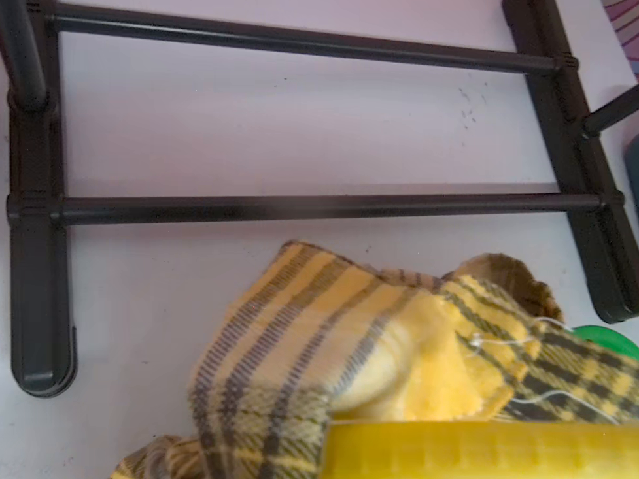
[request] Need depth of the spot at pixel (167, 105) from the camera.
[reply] 38.4 centimetres
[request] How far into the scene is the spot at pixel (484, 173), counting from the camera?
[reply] 52.6 centimetres
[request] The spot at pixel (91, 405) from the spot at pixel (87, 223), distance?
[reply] 12.3 centimetres
